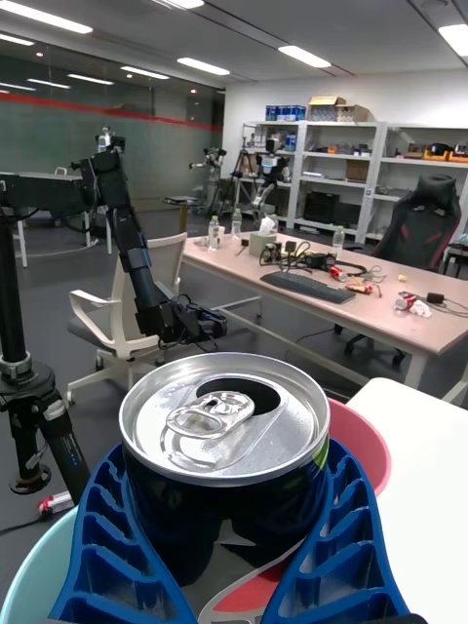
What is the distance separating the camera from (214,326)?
2.283ft

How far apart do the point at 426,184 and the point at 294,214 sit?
4.932m

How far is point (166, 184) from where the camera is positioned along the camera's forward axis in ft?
24.969

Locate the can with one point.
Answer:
(227, 443)

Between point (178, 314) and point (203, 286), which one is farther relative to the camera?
point (203, 286)

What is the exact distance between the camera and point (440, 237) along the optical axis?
2719mm

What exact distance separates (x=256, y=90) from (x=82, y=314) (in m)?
7.084

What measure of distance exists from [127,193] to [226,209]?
7.222 metres

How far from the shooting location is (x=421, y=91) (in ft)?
19.385

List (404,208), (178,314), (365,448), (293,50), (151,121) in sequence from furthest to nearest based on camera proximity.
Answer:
(151,121)
(293,50)
(404,208)
(178,314)
(365,448)

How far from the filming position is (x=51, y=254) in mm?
4662

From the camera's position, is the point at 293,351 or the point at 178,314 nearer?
the point at 178,314

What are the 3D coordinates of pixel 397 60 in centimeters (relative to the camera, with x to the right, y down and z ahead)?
(242.8, -371.7, 555.6)

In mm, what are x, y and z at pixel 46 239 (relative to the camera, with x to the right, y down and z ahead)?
(-2582, -1033, 5281)

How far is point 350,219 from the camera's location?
7.013m

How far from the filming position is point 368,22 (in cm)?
444.2

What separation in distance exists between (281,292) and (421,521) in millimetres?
1276

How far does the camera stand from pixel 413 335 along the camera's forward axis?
4.595 ft
